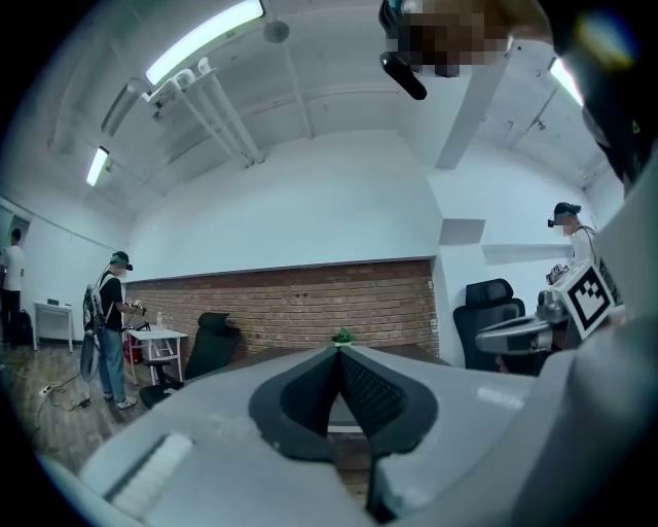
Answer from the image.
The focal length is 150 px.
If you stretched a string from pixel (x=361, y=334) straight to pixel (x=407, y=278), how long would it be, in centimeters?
56.4cm
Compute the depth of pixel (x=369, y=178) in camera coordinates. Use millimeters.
1289mm
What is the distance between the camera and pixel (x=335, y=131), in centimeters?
152.6cm
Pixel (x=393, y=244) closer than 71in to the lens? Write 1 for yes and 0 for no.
1
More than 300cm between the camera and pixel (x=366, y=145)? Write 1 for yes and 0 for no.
0
